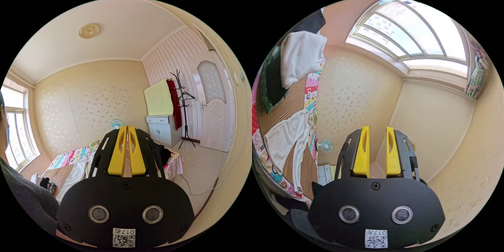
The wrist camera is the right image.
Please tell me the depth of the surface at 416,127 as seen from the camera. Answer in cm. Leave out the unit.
267.9
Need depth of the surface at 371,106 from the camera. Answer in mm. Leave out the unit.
2675
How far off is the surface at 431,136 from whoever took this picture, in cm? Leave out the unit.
220.3
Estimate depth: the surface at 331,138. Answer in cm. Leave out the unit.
229.9
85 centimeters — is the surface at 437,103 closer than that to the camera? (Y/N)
N
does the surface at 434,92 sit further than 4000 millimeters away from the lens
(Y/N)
N
